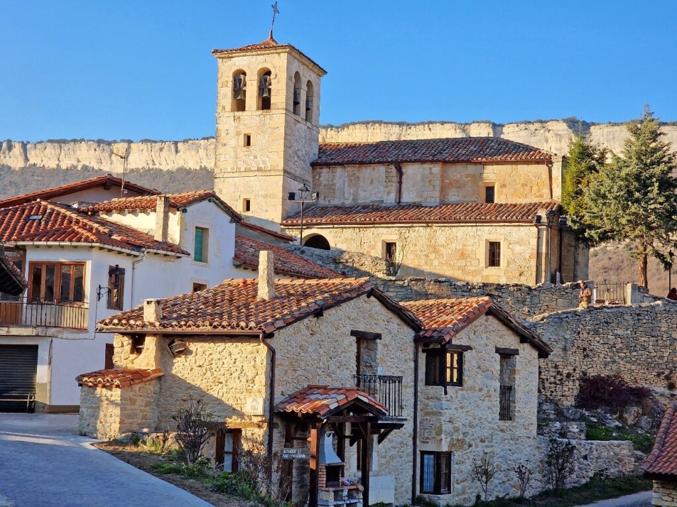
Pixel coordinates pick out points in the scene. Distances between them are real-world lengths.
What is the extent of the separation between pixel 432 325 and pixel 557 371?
9896mm

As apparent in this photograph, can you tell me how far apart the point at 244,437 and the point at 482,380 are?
800cm

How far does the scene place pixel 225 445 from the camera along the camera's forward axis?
73.4ft

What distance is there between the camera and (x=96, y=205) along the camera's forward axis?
36188mm

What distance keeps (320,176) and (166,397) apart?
27666 mm

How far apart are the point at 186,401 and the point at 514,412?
397 inches

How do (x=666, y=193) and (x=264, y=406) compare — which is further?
(x=666, y=193)

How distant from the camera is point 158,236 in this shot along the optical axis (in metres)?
34.4

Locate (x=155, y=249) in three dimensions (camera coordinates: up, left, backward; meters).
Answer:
(0.13, 5.42, -32.62)

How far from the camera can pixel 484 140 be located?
4925cm

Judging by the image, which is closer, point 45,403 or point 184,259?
point 45,403

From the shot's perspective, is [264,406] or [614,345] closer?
[264,406]

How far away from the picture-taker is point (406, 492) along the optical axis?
25531 millimetres

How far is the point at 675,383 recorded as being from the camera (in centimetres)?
3697

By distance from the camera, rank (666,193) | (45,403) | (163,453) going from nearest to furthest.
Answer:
(163,453) → (45,403) → (666,193)

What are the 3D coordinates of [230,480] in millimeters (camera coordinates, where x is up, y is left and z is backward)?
(-4124, 1957, -19906)

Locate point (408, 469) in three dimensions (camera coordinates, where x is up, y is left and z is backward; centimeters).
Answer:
(-508, -165, -2578)

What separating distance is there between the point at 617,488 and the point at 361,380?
1020 centimetres

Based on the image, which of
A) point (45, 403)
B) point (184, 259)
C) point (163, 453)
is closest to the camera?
point (163, 453)

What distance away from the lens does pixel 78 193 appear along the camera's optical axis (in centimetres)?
3966

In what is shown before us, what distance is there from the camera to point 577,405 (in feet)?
115

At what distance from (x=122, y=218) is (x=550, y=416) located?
48.7 feet

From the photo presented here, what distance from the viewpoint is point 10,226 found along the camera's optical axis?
32.4 metres
